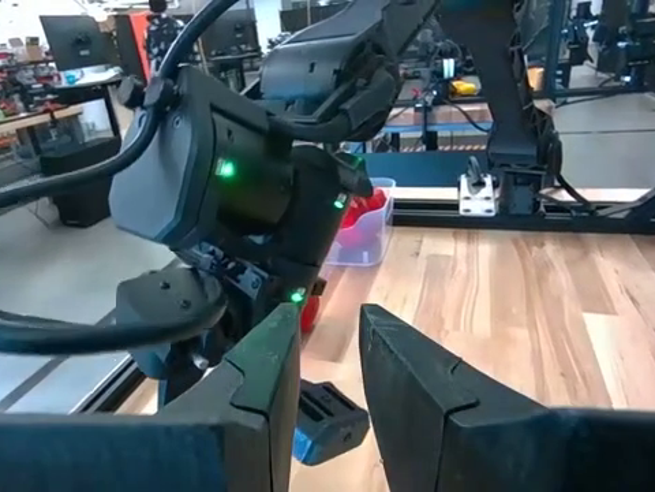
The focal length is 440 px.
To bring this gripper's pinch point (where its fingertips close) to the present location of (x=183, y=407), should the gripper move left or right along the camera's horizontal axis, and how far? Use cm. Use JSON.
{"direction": "left", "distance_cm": 2.1}

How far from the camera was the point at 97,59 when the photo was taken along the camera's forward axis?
3.588m

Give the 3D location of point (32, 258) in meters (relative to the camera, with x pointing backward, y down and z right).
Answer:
(-2.817, 0.087, -1.992)

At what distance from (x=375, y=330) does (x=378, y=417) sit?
0.67 inches

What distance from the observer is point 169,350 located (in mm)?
197

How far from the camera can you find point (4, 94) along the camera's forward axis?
125.50 inches

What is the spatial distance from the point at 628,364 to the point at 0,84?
4.187 meters

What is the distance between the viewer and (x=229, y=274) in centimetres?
22.3

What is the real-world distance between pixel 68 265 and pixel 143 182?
292.7 centimetres

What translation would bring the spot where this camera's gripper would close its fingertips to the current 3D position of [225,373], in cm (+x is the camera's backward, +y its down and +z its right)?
(4.2, 0.0, -1.8)

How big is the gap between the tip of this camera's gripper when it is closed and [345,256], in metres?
0.488

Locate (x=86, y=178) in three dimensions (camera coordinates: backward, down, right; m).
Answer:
(-0.180, -0.029, -0.102)

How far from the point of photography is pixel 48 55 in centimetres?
362.5

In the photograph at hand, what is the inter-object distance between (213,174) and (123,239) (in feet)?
10.230

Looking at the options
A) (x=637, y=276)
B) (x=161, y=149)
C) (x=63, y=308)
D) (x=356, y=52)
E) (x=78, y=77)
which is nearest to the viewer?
(x=161, y=149)

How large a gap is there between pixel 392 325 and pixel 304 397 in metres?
0.152

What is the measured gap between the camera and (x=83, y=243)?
2.963 m

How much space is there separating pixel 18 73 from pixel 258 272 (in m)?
4.248

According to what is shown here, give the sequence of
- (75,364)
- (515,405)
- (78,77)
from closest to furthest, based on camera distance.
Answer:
(515,405), (75,364), (78,77)

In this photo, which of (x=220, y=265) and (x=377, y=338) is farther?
(x=220, y=265)

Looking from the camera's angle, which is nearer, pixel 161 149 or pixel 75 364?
pixel 161 149

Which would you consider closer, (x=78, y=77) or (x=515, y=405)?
(x=515, y=405)

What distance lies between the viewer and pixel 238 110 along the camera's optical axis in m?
0.193

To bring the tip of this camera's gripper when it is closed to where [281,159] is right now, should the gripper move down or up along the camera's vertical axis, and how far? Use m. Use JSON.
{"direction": "up", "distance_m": 0.062}

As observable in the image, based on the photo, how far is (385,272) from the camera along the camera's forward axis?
1.907ft

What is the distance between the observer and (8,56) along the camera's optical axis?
352.5cm

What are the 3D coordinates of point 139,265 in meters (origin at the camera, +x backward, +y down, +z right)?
(-2.598, 0.120, -1.139)
